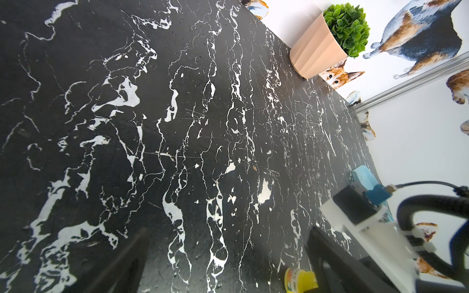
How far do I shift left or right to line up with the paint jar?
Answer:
Right 0.10 m.
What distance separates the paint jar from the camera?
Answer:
Approx. 0.22 m.
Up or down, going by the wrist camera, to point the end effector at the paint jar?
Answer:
Down.
